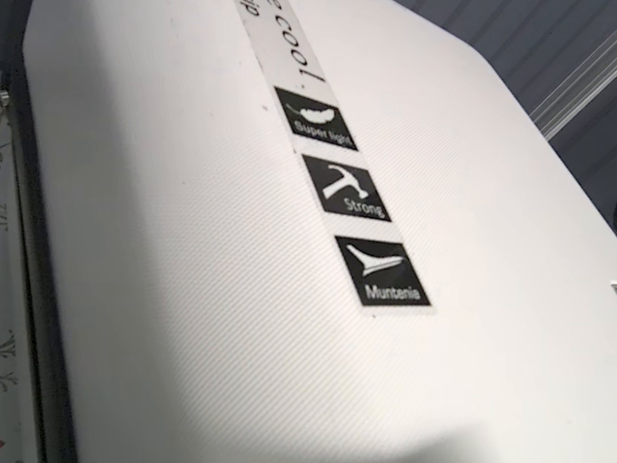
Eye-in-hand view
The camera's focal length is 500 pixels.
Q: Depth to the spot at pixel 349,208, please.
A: ~14.7 cm
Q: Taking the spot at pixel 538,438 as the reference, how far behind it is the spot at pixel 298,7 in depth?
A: ~8.2 cm
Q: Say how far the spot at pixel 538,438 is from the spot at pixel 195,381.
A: ~9.3 cm
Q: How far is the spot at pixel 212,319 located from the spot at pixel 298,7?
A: ~14.5 cm
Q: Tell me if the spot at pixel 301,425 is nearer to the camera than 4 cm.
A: no
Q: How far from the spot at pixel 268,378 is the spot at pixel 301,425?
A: ~1.2 cm
